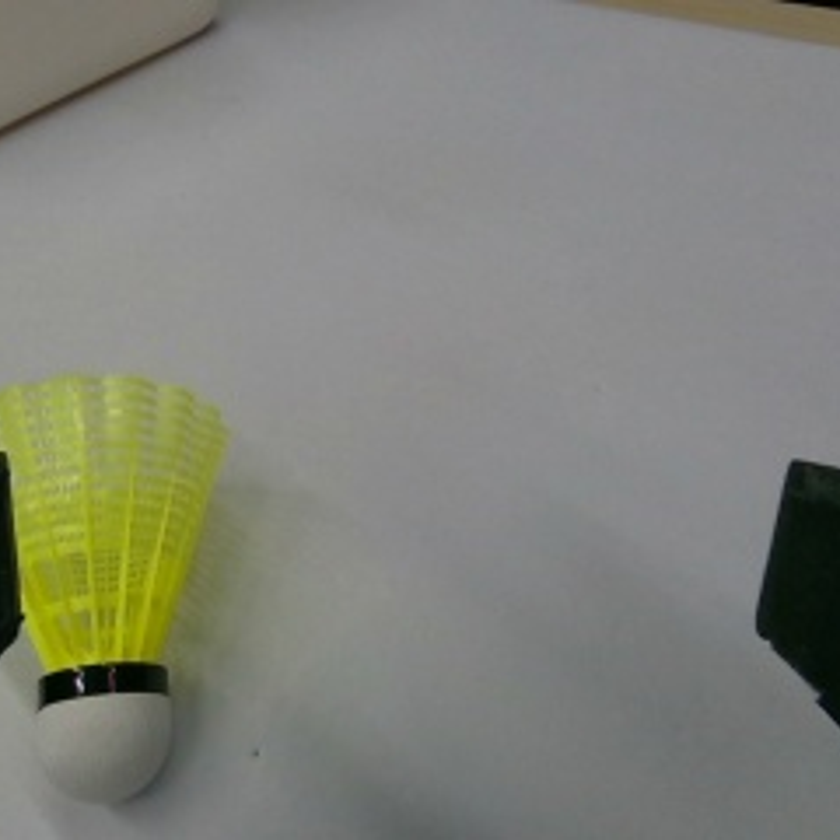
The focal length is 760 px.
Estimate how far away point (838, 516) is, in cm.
7.5
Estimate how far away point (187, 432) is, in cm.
17.0
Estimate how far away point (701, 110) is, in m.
0.30
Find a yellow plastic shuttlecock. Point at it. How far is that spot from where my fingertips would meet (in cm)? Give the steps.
Where the fingertips would meet: pixel (370, 464), depth ≈ 11.2 cm
Yellow plastic shuttlecock: pixel (113, 442), depth ≈ 16.1 cm
Forward = object depth − fingertip depth = 16.1 − 11.2 = 4.9 cm
Right of the fingertips ≈ -5.0 cm
Down from the fingertips ≈ -0.2 cm
Straight-line distance = √(forward² + right² + down²) = √(4.9² + (-5.0)² + (-0.2)²) = 7.0 cm
